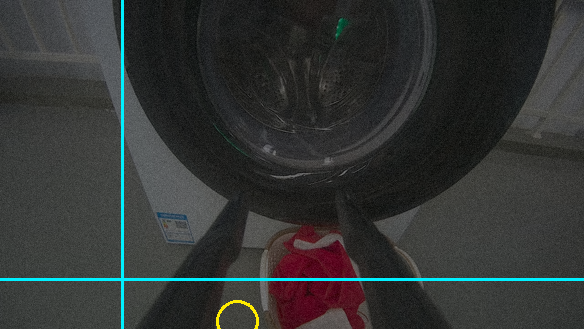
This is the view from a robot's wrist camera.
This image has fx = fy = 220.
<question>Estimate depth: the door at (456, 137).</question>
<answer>Roughly 28.4 cm</answer>
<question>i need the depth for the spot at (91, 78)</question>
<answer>Roughly 102.7 cm</answer>
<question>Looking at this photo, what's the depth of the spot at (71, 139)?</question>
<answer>Roughly 85.2 cm</answer>
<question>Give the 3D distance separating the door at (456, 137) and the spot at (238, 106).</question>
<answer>Roughly 32.0 cm</answer>
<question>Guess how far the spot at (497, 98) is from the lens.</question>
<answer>Roughly 24.0 cm</answer>
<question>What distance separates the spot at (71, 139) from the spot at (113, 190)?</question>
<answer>Roughly 39.9 cm</answer>
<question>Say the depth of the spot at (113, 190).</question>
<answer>Roughly 69.0 cm</answer>
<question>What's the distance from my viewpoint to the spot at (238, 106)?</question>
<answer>Roughly 37.1 cm</answer>
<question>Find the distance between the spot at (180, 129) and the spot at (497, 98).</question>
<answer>Roughly 40.4 cm</answer>
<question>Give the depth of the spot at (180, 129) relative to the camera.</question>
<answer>Roughly 32.9 cm</answer>
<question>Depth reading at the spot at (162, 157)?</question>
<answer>Roughly 39.5 cm</answer>
